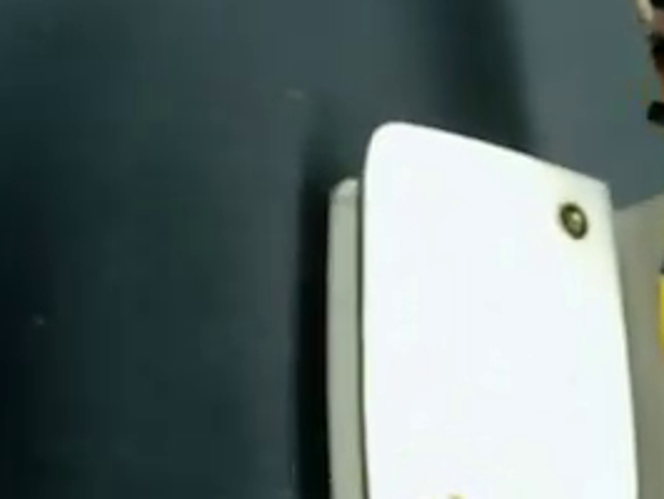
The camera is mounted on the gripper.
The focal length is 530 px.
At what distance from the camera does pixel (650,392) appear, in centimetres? Seen from the camera, pixel (650,392) lies at a depth of 21.8 centimetres.
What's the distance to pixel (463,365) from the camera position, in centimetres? The range from the camera to pixel (463,365) is 18.1 centimetres.
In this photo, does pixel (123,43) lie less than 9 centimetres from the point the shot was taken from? no
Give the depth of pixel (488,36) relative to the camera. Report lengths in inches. The camera sees pixel (488,36) at a depth of 14.0 inches.
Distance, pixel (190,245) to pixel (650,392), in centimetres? The direct distance between pixel (190,245) and pixel (650,392) works out to 22.1 centimetres.
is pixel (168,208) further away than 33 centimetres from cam no
